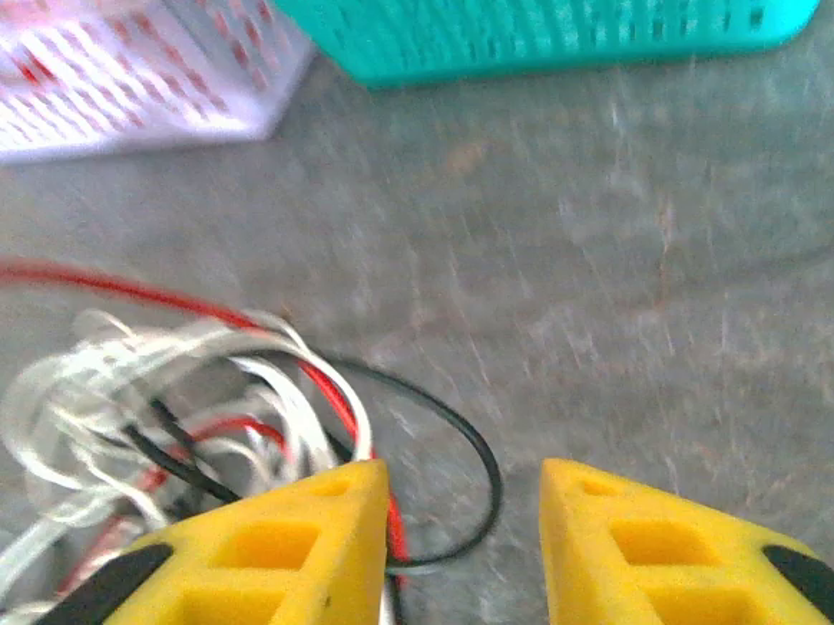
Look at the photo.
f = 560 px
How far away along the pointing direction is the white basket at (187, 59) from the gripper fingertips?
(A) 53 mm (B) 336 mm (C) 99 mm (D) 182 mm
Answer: (D) 182 mm
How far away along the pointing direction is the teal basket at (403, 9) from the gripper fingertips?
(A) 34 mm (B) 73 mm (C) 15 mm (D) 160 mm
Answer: (D) 160 mm
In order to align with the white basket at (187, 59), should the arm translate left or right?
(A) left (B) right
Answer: (A) left
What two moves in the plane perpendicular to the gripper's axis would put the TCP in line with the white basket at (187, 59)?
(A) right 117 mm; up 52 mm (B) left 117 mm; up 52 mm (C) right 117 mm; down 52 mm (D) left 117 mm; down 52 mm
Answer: (B) left 117 mm; up 52 mm
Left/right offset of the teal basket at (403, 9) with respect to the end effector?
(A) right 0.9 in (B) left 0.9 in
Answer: (B) left 0.9 in
